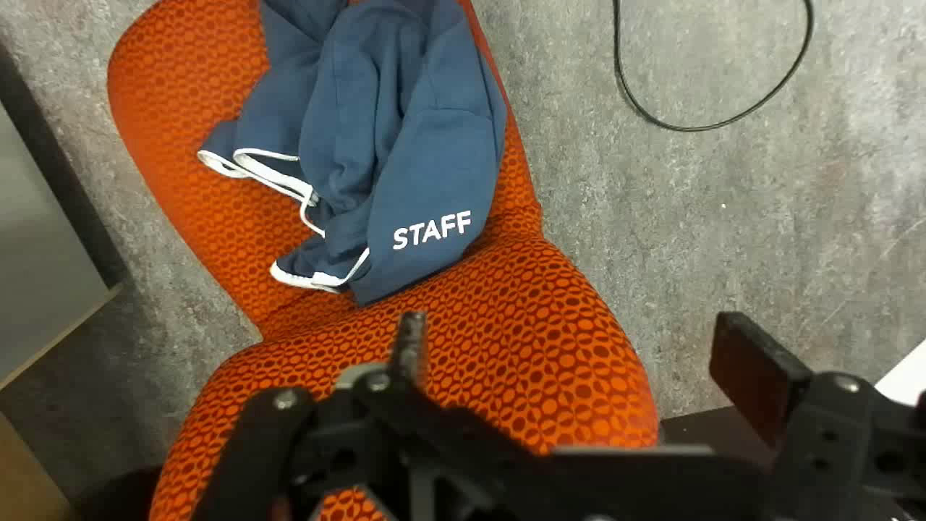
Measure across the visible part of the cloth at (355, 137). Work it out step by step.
Physical size: about 32.8 cm
Edge pixels: (244, 106), (496, 177)
Apparent size = sqrt((496 - 244)^2 + (177 - 106)^2) = 262 px
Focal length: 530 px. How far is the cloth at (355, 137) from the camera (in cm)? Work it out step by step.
Distance from the camera = focal length * physical size / apparent size = 530 * 32.8 / 262 = 66.4 cm
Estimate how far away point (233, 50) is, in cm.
68.5
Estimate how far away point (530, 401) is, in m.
0.441
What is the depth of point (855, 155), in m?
1.255
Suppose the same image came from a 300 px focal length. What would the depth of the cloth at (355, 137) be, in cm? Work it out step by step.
Distance from the camera = focal length * physical size / apparent size = 300 * 32.8 / 262 = 37.6 cm
